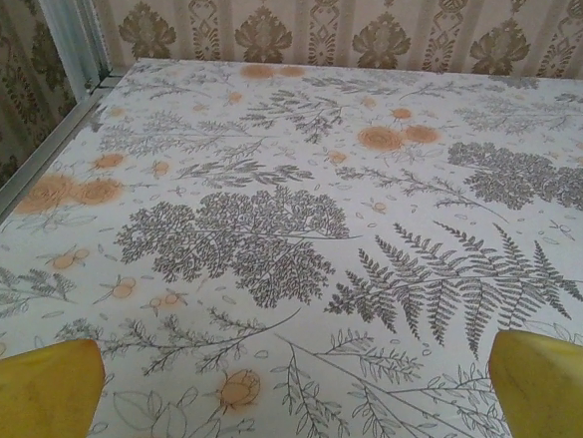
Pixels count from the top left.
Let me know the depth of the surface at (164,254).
25.0 cm
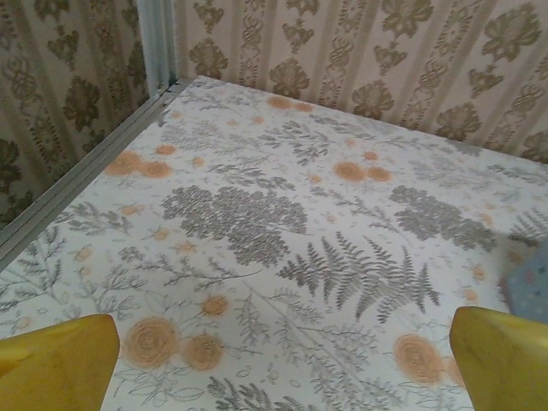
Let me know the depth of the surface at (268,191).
39.3 cm
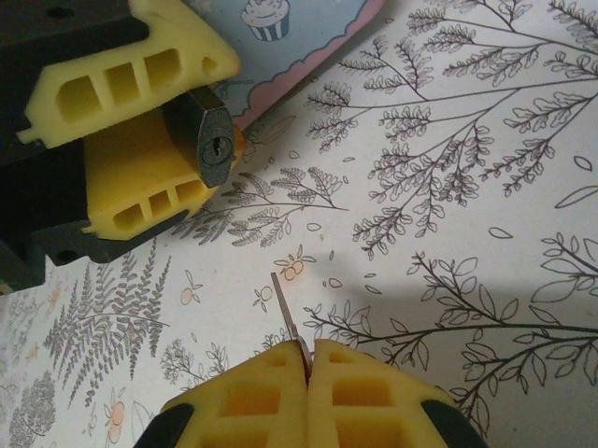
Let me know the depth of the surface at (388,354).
9.9 cm
